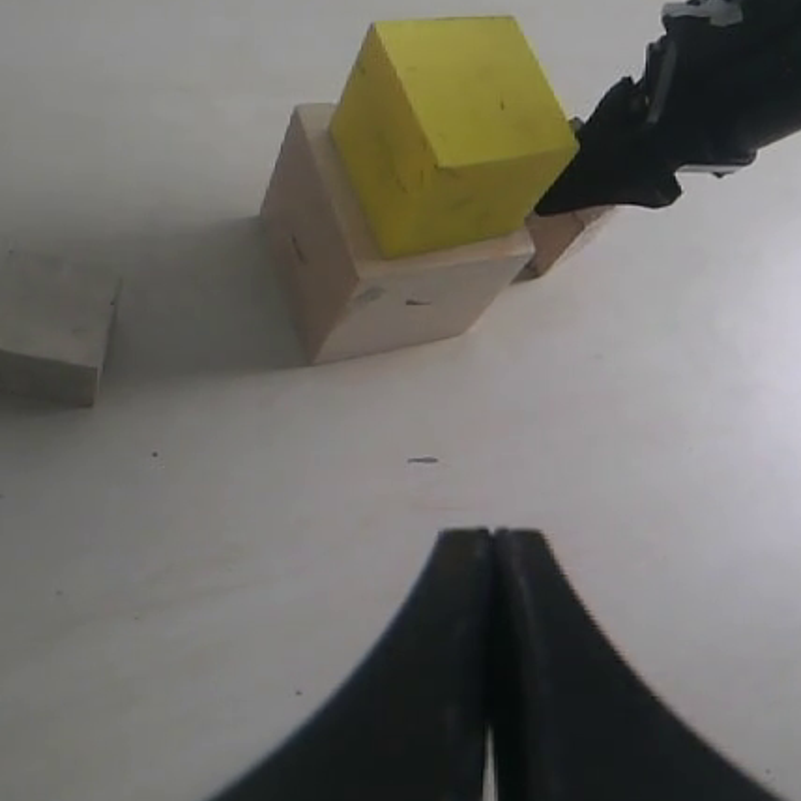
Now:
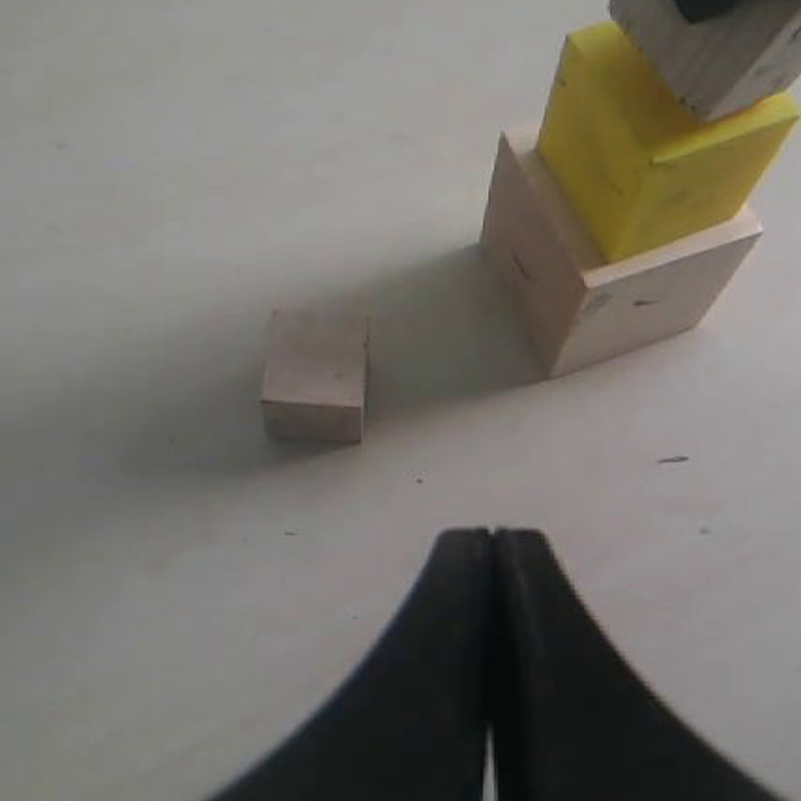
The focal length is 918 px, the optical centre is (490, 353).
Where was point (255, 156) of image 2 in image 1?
[16, 77]
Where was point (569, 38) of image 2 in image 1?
[374, 27]
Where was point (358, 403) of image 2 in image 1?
[95, 363]
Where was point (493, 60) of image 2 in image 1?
[299, 32]
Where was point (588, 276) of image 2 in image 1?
[363, 267]
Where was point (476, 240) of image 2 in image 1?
[256, 212]
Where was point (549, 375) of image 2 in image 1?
[312, 361]
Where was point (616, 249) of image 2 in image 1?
[394, 246]
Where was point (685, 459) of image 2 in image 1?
[435, 461]
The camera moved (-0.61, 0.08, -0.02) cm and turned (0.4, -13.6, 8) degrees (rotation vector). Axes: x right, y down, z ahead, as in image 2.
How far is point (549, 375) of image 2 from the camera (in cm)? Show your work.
In image 1: (312, 361)
Lens distortion: small
Without the rotation = (312, 361) rotated by (-0.4, 13.6, -8) degrees = (535, 376)
Shift in x = 535 - 549 = -14 px
Pixels from centre = 535 - 490 = 45 px
Depth = (focal length * move right - pixels from centre * move ahead) / shift = (918 * (-0.61) - 45 * (-0.02)) / (-14) = (-559.98 - (-0.9)) / (-14) = -559.08 / (-14) = 39.9 cm
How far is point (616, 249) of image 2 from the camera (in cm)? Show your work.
In image 1: (394, 246)
Lens distortion: small
Without the rotation = (394, 246) rotated by (-0.4, 13.6, -8) degrees = (599, 251)
Shift in x = 599 - 616 = -17 px
Pixels from centre = 599 - 490 = 109 px
Depth = (focal length * move right - pixels from centre * move ahead) / shift = (918 * (-0.61) - 109 * (-0.02)) / (-17) = (-559.98 - (-2.18)) / (-17) = -557.8 / (-17) = 32.8 cm
